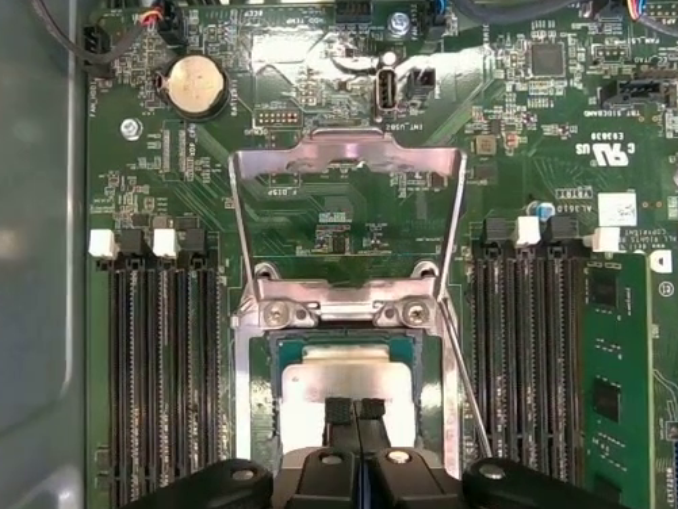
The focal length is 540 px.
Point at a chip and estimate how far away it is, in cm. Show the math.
Pixel: (548, 56)
Opposite edges: (548, 42), (548, 76)
Size in the image = 76 − 42 = 34 px
Real size ≈ 1.2 cm
Depth = focal length × real size / size in the image = 540 × 1.2 / 34 = 19.1 cm
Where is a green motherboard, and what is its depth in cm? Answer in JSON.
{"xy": [600, 134], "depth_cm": 18.5}
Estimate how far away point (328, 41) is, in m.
0.188
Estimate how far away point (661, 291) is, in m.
0.182
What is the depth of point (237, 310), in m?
0.182
